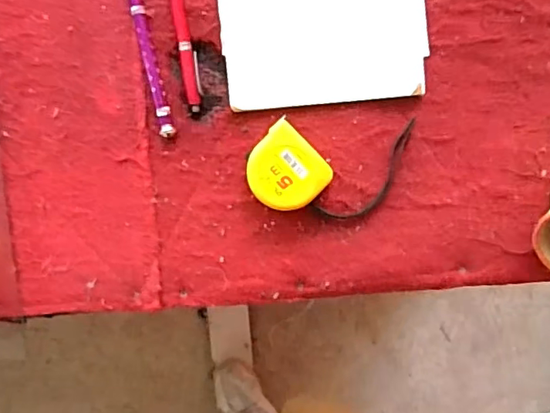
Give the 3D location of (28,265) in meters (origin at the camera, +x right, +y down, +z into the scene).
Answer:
(-0.224, 0.054, 0.492)

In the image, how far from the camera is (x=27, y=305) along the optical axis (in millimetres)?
495

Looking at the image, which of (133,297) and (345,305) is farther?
(345,305)

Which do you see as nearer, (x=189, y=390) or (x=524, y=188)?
(x=524, y=188)

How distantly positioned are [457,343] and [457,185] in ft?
3.35

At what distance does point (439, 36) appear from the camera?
0.49 m

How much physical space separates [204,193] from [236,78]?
0.354 ft

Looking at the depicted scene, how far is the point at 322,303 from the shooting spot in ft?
4.50

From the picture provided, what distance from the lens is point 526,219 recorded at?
19.88 inches

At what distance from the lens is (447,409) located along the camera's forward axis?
1.41 meters

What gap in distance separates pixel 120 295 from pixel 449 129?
34.0 centimetres

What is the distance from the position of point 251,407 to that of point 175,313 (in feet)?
0.96

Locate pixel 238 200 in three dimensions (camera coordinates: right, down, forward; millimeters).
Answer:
(-33, -5, 497)

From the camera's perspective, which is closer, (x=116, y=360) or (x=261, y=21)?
(x=261, y=21)

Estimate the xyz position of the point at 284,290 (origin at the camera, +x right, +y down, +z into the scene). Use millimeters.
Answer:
(9, 79, 505)

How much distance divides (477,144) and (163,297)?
1.067 feet

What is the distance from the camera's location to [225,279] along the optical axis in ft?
1.64

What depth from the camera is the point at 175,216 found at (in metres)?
0.50

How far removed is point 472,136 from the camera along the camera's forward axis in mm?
496

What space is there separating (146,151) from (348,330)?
3.317ft

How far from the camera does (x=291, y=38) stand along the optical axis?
488 millimetres
